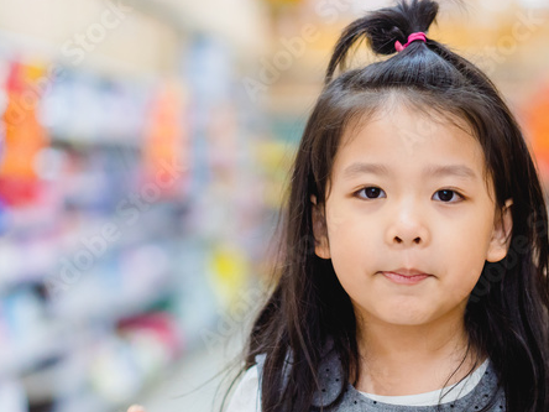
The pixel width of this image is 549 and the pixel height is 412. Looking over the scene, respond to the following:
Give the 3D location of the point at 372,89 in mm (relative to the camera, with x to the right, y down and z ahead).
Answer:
(120, -140, 1232)

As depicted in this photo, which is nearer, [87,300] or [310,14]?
[87,300]

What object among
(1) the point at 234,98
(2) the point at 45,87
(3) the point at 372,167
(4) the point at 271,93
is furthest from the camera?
(4) the point at 271,93

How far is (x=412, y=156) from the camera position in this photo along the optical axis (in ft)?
3.82

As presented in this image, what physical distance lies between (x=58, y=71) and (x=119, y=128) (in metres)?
1.01

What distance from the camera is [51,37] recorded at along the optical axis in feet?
17.7

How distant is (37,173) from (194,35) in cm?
437

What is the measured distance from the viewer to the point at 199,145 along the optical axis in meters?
8.72

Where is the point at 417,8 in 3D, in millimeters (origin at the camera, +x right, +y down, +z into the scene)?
(187, -257, 1327)

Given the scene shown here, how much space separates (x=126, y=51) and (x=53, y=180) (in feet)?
6.05

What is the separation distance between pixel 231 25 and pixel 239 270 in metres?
2.42

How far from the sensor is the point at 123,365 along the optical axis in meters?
6.55

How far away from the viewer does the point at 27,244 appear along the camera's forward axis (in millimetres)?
5143

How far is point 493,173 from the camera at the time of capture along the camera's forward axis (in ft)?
3.99

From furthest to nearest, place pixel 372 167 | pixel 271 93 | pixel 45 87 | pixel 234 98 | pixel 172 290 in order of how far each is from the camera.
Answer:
pixel 271 93 → pixel 234 98 → pixel 172 290 → pixel 45 87 → pixel 372 167

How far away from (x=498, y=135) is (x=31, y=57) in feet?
13.1

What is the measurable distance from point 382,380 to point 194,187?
7.40 metres

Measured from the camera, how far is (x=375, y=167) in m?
1.18

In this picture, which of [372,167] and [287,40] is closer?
[372,167]

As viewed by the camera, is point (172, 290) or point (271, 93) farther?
point (271, 93)

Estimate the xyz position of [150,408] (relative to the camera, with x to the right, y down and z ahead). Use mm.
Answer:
(-810, 1329, 6673)

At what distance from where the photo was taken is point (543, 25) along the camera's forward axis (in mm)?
11183

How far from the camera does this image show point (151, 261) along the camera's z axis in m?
7.69
